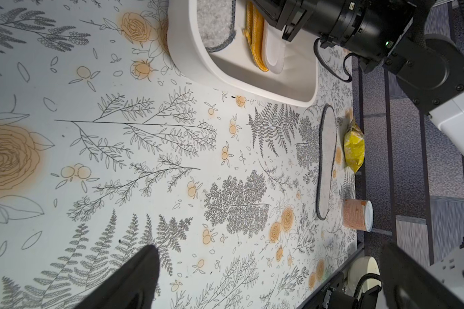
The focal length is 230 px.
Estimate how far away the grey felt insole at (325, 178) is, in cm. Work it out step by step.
True span ≈ 26.4 cm
Edge pixels: (324, 219), (329, 105)
Apparent span = sqrt((329 - 324)^2 + (219 - 105)^2) = 114 px
Depth = focal length * true span / apparent span = 230 * 26.4 / 114 = 53.3 cm
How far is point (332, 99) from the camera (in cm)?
61.3
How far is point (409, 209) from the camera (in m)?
0.689
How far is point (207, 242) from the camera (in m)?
0.275
